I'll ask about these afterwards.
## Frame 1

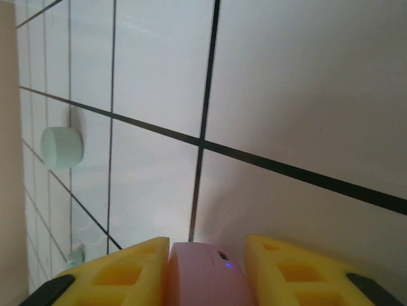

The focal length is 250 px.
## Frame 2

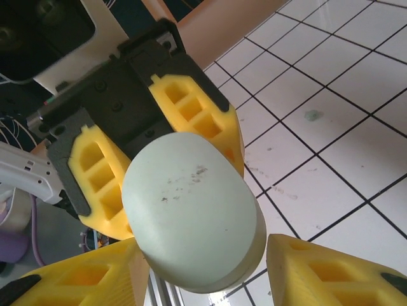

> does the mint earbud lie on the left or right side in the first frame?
left
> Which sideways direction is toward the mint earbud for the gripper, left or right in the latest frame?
right
